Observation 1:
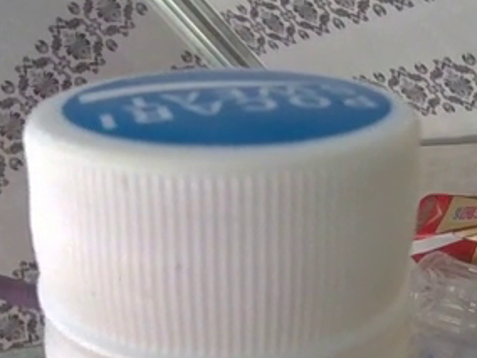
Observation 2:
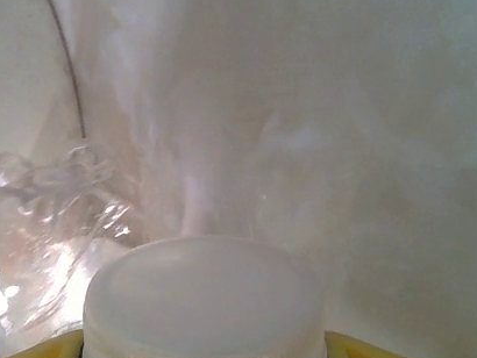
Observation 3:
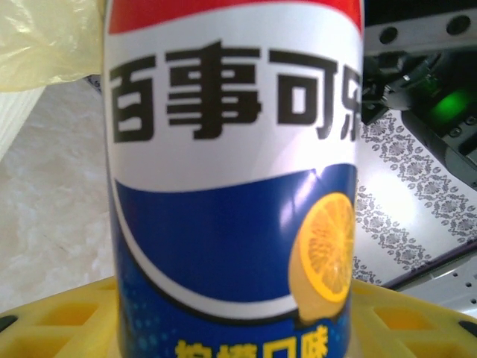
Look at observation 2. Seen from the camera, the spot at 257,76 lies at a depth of 11.5 cm.
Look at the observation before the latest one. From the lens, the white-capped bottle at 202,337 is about 6.8 cm away.
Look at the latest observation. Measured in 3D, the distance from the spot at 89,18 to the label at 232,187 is 19.3 cm.
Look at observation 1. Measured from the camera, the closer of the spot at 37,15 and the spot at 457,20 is the spot at 457,20.
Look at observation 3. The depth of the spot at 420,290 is 60.9 cm.
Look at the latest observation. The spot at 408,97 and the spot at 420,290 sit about 58.8 cm from each other.
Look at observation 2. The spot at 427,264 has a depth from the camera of 9.3 cm.
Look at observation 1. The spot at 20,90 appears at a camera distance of 74.0 cm.
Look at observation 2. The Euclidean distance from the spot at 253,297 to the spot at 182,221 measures 7.5 cm.
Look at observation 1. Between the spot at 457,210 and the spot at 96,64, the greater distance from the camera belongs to the spot at 96,64.
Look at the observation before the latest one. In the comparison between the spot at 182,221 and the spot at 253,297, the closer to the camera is the spot at 253,297.
